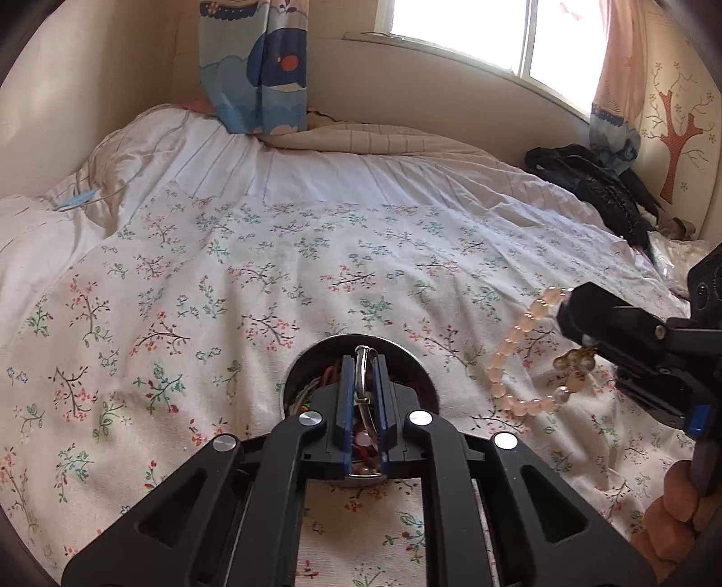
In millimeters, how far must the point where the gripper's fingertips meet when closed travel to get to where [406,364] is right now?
64

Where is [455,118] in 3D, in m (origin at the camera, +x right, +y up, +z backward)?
(0.368, 0.661, -0.854)

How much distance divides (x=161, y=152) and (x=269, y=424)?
557mm

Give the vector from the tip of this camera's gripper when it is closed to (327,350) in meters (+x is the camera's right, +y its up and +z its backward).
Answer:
(-0.020, -0.002, -0.050)

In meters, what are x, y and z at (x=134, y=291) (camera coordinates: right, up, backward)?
(-0.252, 0.003, -0.239)

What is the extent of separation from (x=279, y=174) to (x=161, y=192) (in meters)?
0.273

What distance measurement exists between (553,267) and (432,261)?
23.7 cm

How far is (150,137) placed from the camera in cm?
41.1

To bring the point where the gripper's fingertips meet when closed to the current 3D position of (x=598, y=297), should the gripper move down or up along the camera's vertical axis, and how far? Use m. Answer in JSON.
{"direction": "up", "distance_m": 0.034}

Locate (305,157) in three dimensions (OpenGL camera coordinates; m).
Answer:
(-0.140, 0.357, -0.660)

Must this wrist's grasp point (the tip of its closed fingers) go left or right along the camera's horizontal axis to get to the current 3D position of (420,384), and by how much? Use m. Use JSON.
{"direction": "right", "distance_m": 0.042}

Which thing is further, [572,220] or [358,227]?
[572,220]

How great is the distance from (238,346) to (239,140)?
2.058ft

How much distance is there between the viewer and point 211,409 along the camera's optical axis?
176 millimetres

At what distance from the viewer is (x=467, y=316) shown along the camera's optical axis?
27.1cm

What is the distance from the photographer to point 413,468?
0.202 ft

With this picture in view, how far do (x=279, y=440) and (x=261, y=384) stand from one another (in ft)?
0.445

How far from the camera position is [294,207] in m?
0.455

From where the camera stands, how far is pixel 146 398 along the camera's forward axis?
0.149m

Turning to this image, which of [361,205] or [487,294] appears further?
[361,205]

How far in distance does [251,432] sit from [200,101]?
864 mm

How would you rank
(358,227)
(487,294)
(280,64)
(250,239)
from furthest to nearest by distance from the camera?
1. (280,64)
2. (358,227)
3. (250,239)
4. (487,294)

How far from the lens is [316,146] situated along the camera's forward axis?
708 mm

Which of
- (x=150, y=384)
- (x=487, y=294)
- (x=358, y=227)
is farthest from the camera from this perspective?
(x=358, y=227)

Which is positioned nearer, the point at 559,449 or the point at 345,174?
the point at 559,449

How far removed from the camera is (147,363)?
0.546ft

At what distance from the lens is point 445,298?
0.289 m
